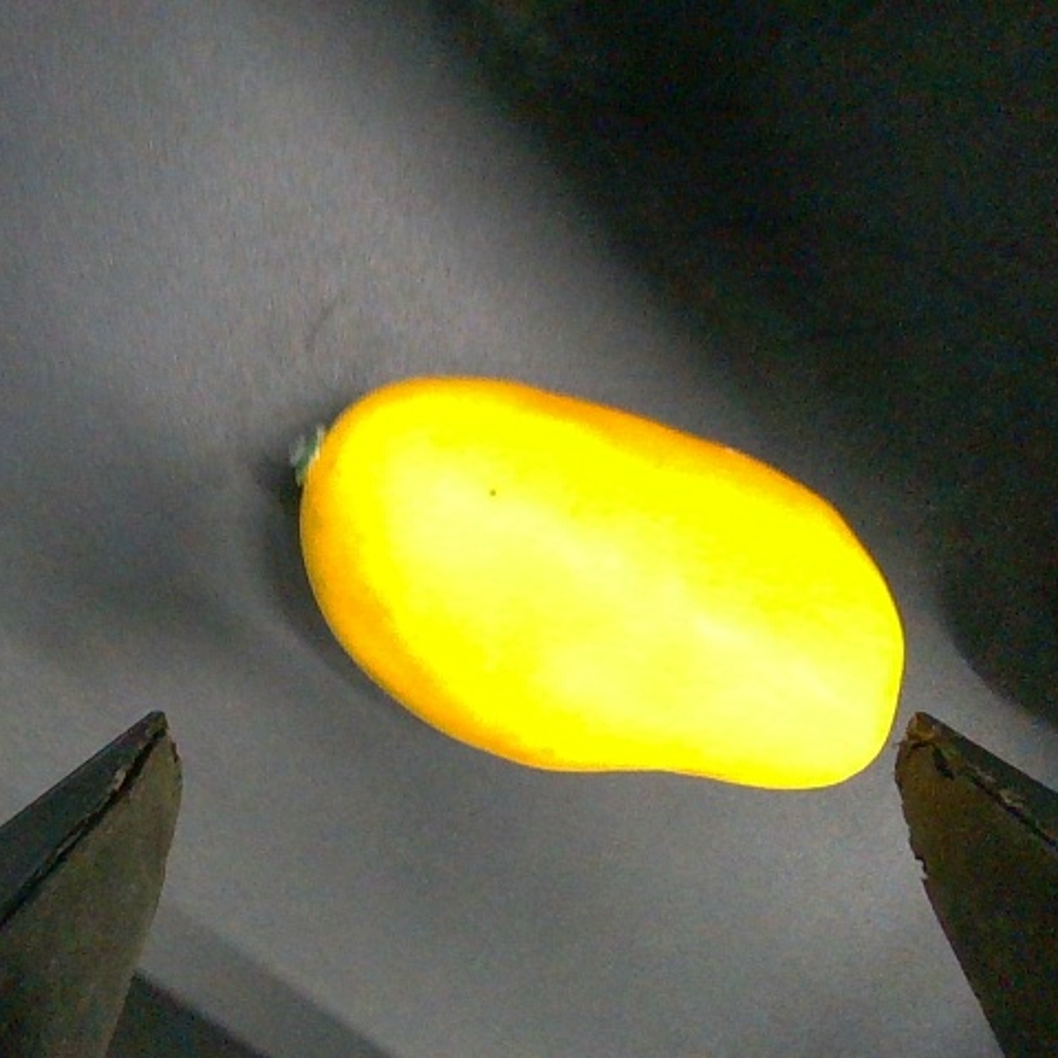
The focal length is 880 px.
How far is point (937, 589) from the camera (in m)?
0.190
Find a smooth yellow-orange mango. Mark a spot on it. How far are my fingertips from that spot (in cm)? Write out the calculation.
Where the fingertips would meet: at (517, 737), depth ~ 10.0 cm
Smooth yellow-orange mango: at (576, 583), depth ~ 12.4 cm
Ahead = object depth - fingertip depth = 12.4 - 10.0 = 2.4 cm
Right of the fingertips ~ 1.0 cm
Down from the fingertips ~ -1.6 cm
Distance = sqrt(ahead**2 + right**2 + down**2) = sqrt(2.4**2 + 1.0**2 + (-1.6)**2) = 3.1 cm
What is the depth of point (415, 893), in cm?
18.1
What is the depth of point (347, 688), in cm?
16.8
